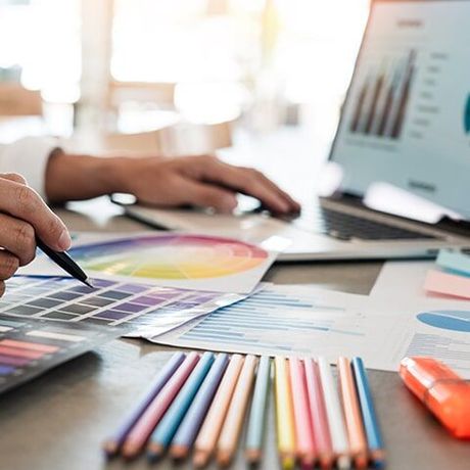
* **the colored pencil at (236, 413) distance from viewpoint:** 0.910 m
* **far object the pink pencil at (157, 408) vs the black pen at (65, 263):** The black pen
* **farther from viewpoint the laptop keyboard vs the green pencil at (257, 412):** The laptop keyboard
* **measured distance the pink pencil at (157, 408) to the green pencil at (257, 412):** 0.076 m
* **the blue pencil at (198, 410) distance from lens:** 0.901 m
